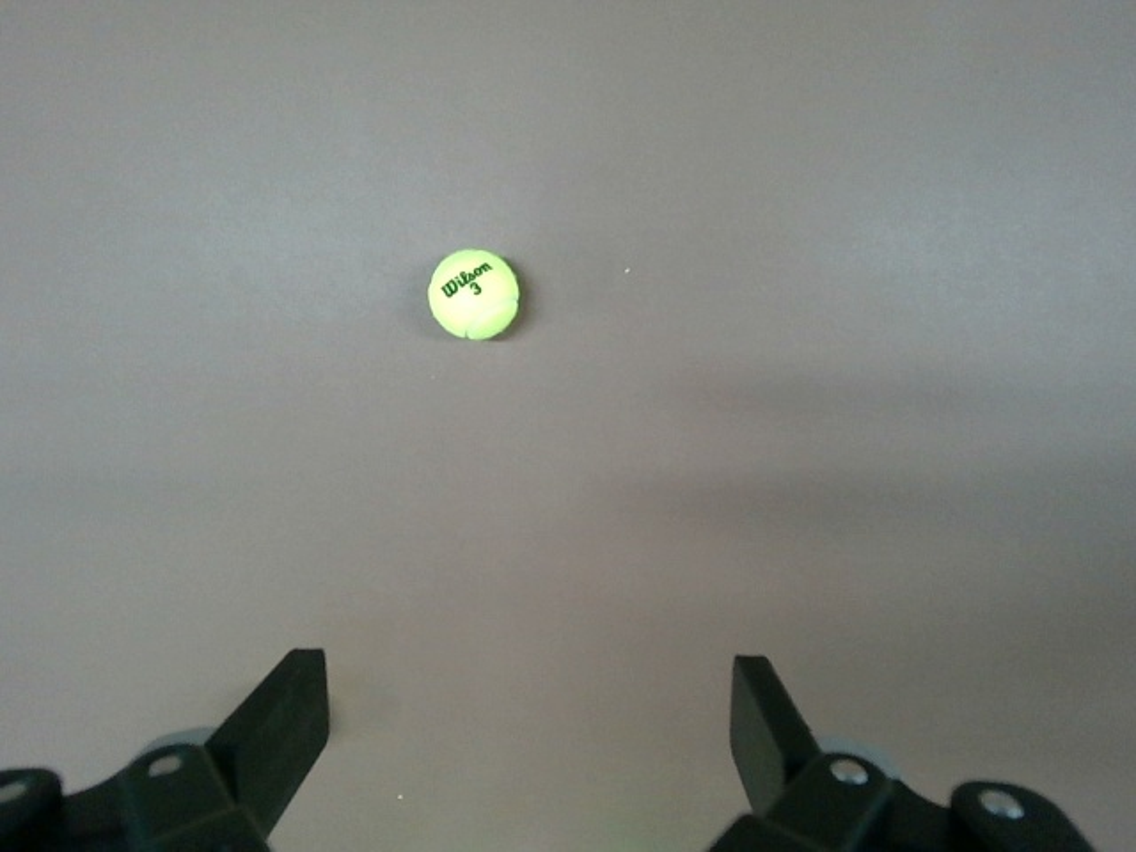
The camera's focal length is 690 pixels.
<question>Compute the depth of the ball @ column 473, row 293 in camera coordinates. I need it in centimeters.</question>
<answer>approximately 50.8 cm</answer>
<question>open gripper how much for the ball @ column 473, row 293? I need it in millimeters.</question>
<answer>approximately 71 mm</answer>
